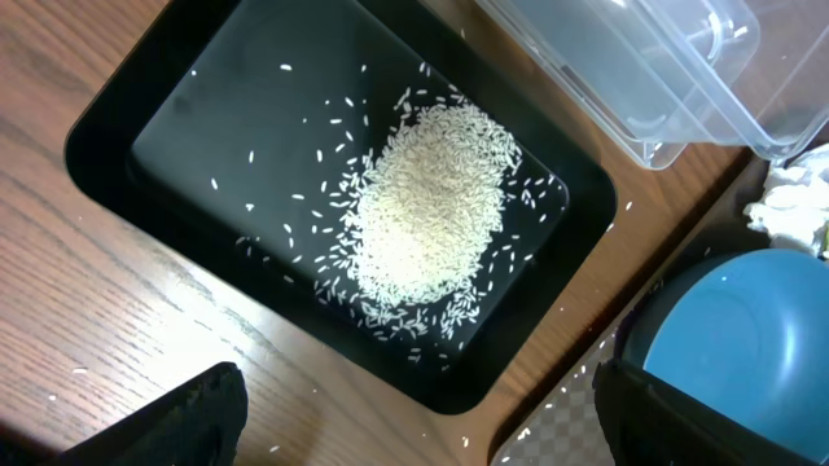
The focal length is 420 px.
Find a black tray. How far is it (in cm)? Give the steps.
Pixel: (200, 102)
Edges: (147, 33), (560, 291)
Apparent size = √((560 − 147)² + (291 − 33)²) = 487 px
Physical size ≈ 27.7 cm
Distance from the camera = focal length × physical size ÷ apparent size = 420 × 27.7 ÷ 487 = 23.9 cm
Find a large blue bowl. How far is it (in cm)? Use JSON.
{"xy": [738, 351], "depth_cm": 35.0}
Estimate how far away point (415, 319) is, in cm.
29.1
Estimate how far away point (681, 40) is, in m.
0.198
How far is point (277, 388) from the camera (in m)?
0.282
